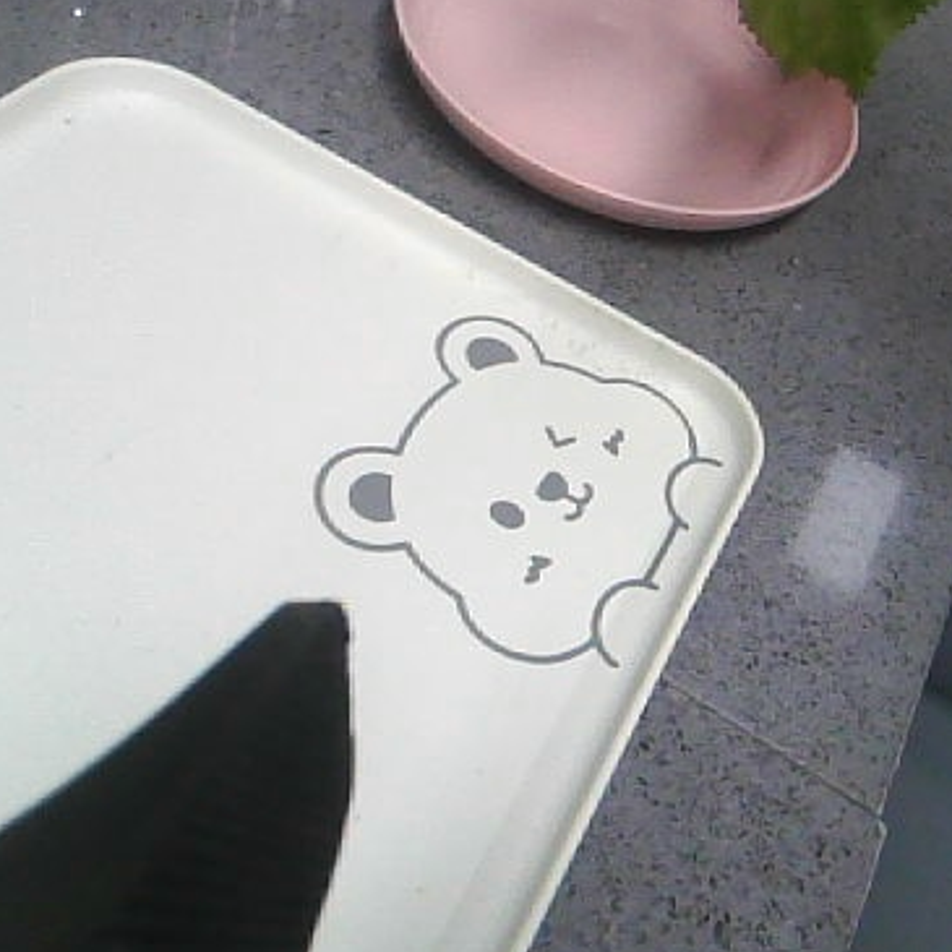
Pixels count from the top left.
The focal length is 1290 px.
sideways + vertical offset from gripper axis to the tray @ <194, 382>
0.131 metres left / 0.075 metres down

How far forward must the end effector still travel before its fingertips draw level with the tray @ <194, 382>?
Roughly 0.246 metres

